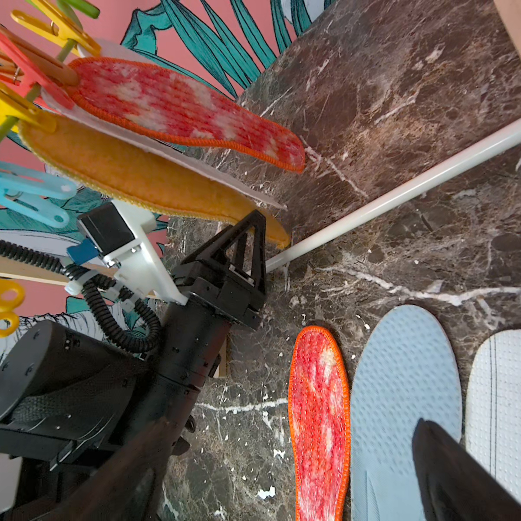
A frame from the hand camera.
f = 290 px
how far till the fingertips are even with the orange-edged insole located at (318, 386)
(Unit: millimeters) 142 millimeters.
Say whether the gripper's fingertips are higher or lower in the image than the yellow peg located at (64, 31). Lower.
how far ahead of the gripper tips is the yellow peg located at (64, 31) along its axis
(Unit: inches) 7.9 inches.
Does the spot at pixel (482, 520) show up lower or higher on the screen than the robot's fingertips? Lower.
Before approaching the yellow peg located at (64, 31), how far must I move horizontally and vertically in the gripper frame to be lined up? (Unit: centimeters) 16.7 centimeters to the left / 13.8 centimeters up.
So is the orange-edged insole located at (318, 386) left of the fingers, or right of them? Right.
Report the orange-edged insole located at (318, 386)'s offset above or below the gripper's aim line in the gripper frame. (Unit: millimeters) 133 millimeters down.
